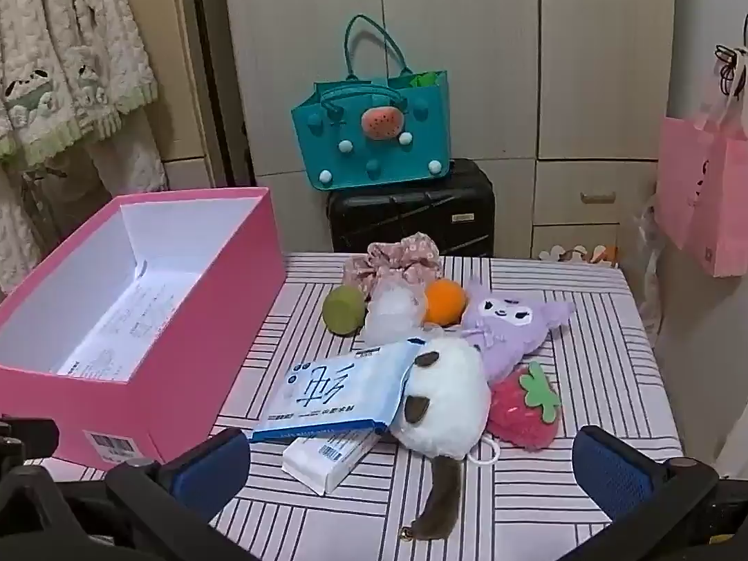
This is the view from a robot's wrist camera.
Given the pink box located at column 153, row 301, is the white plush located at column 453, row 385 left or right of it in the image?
right
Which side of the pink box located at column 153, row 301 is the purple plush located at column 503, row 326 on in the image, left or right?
right
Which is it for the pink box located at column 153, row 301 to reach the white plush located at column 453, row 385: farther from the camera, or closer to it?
closer
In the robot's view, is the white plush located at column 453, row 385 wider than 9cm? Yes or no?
no
